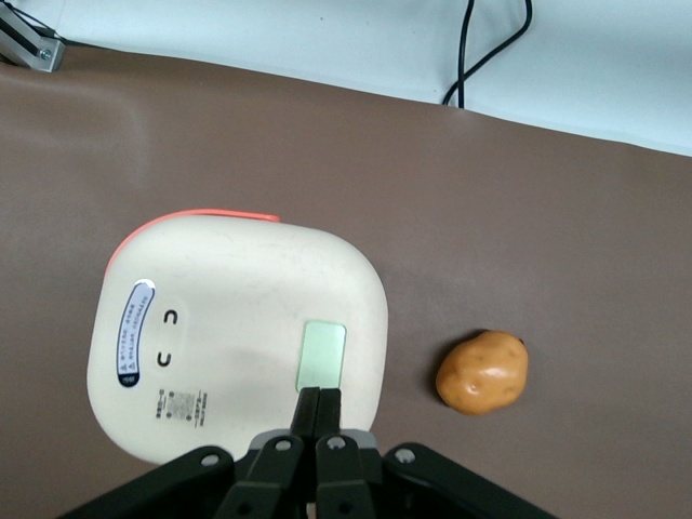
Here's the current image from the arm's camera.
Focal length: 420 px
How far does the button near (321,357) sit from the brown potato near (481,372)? 190 mm
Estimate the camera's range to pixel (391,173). 453 mm
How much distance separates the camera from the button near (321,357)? 246 mm
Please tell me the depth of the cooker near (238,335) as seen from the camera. 249 mm
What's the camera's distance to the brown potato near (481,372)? 373 mm
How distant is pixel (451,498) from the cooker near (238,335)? 185 mm
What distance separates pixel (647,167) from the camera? 452 mm
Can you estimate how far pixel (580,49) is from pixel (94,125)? 558 mm
